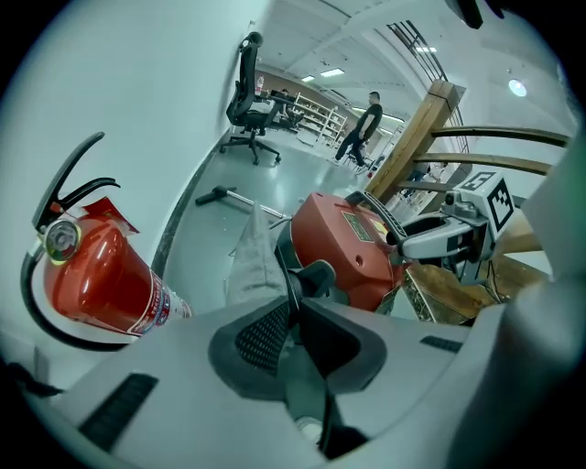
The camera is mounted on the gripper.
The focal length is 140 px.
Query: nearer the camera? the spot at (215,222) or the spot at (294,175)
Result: the spot at (215,222)
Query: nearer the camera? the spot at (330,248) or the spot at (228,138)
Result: the spot at (330,248)
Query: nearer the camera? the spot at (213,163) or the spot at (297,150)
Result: the spot at (213,163)
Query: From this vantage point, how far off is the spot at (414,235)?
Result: roughly 14.0 cm
